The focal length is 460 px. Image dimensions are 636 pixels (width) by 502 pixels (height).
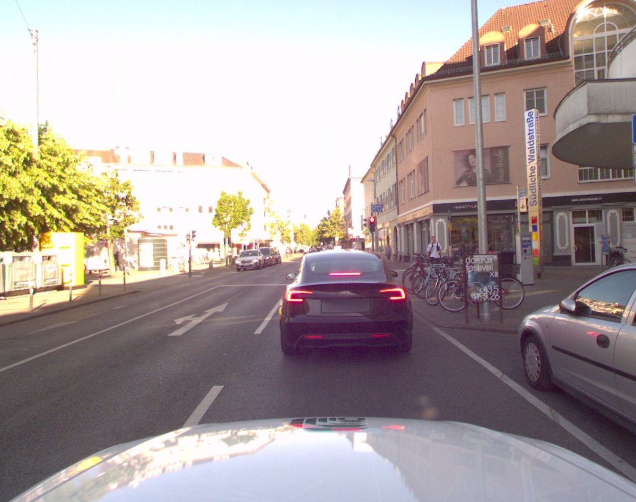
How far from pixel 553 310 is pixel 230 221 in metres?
42.3

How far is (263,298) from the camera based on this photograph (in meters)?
13.7

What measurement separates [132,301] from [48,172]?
930cm

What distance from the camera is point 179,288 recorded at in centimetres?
1998

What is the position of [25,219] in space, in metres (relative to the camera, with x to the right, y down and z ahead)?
(-11.09, -1.18, 17.43)

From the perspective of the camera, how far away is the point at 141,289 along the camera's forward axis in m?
20.3

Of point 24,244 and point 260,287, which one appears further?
point 24,244

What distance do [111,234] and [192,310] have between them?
25.8 metres

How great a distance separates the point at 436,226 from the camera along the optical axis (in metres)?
27.1

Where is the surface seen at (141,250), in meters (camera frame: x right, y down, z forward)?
(-14.19, -0.04, 36.94)

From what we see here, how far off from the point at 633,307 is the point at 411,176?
104ft

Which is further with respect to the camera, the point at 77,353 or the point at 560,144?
the point at 560,144

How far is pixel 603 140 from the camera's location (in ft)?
34.0

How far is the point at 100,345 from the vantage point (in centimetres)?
768

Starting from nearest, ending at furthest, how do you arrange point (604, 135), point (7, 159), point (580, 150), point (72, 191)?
point (604, 135) < point (580, 150) < point (7, 159) < point (72, 191)

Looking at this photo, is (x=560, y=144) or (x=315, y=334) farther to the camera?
(x=560, y=144)

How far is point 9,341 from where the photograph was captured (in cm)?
880

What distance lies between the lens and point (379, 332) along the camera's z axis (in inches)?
230

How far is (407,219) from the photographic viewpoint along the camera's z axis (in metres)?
35.3

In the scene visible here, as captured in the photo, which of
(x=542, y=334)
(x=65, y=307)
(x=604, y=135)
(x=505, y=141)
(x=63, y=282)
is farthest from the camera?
(x=505, y=141)

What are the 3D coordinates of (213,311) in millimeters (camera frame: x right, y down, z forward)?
(-2579, 1459, 11320)

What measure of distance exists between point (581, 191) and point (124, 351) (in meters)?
24.7

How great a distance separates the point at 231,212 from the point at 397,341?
40581 millimetres
